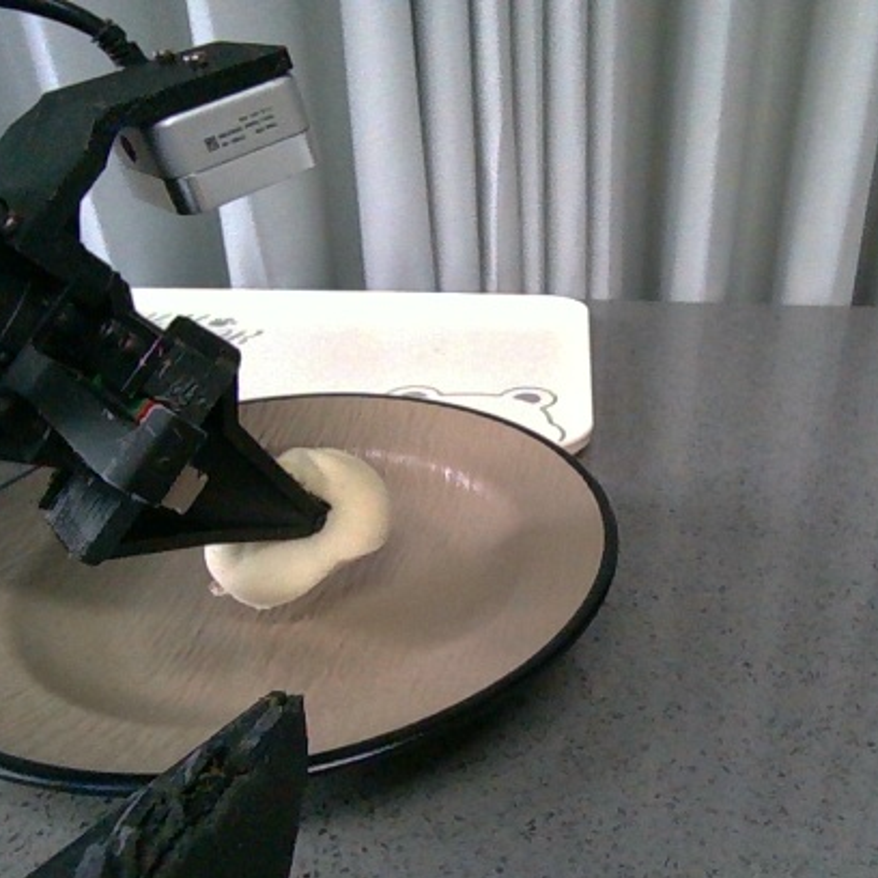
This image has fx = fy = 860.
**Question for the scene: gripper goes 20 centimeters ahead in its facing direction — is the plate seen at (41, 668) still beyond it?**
no

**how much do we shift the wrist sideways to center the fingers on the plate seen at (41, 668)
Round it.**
16 centimeters left

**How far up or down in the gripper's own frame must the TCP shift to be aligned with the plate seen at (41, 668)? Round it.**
9 centimeters down

